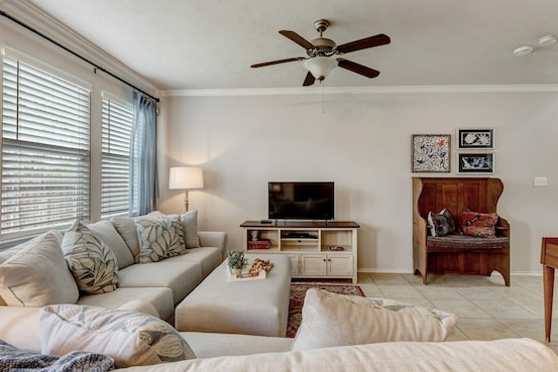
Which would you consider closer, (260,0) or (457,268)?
(260,0)

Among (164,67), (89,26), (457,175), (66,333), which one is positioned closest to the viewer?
(66,333)

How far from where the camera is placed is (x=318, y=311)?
77cm

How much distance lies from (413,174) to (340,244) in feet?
4.47

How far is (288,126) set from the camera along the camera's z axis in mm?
4026

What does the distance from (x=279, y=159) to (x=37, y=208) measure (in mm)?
2618

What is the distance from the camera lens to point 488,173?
383 centimetres

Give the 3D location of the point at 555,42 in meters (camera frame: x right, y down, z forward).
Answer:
(2.53, -1.31, 2.58)

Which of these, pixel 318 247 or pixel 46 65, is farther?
pixel 318 247

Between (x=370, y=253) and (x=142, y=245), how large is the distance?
2.81 meters

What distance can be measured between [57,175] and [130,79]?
158 cm

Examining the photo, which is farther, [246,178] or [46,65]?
[246,178]

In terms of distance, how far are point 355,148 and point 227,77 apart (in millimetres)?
1919

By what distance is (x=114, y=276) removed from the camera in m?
2.14

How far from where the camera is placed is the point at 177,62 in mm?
3083

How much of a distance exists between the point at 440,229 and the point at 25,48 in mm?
4354

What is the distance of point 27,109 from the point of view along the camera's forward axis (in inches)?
88.0

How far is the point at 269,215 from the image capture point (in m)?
3.80

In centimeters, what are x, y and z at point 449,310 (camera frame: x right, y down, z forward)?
(165, 120, 284)

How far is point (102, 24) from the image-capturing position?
234 cm

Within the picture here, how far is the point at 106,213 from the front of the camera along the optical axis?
3.20m

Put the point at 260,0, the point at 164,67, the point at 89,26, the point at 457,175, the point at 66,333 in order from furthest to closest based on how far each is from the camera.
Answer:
the point at 457,175 > the point at 164,67 > the point at 89,26 > the point at 260,0 > the point at 66,333

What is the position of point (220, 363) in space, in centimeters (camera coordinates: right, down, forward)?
(-12, 36, 61)
